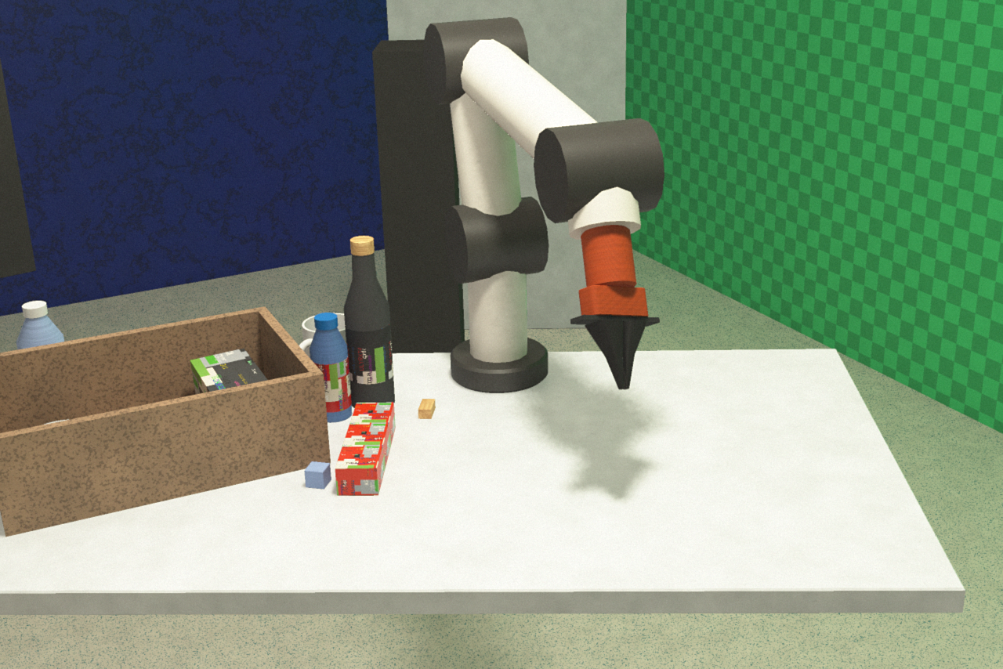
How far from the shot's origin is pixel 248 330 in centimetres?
175.1

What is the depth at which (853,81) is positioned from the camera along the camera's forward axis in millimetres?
3980

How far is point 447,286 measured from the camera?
118.21 inches

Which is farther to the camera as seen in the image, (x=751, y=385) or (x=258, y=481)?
(x=751, y=385)

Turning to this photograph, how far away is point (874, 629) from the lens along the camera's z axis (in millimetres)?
2843

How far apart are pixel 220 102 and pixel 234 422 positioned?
3626 mm

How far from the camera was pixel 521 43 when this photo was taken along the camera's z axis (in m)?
1.69

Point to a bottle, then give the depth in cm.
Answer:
(367, 330), 168.2 cm

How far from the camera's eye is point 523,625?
2891 mm

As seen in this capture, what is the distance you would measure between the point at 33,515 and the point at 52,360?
26.8 centimetres

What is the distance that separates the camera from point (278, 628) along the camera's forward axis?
290.4cm

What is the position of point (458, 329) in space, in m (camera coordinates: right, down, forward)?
(-0.101, -0.012, 3.042)

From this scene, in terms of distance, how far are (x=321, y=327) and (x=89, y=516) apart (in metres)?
0.37

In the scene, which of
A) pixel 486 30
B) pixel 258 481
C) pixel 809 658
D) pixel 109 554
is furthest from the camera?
pixel 809 658

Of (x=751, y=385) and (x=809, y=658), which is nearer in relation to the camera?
(x=751, y=385)

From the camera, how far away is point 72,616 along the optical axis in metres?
2.97

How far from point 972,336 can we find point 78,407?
110.60 inches

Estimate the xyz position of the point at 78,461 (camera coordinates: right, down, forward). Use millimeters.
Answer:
(-475, 143, 1451)
